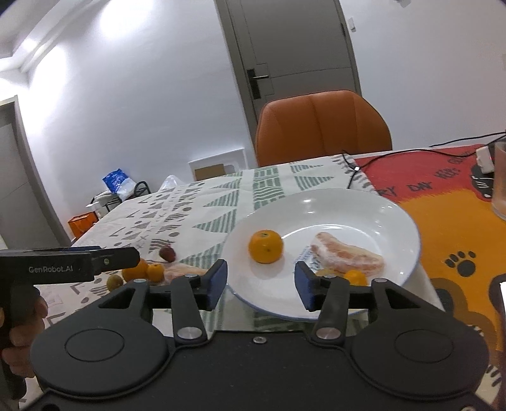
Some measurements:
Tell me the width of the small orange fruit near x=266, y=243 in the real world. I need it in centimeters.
Approximately 4 cm.

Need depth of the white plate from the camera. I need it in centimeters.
It's 27 cm away.

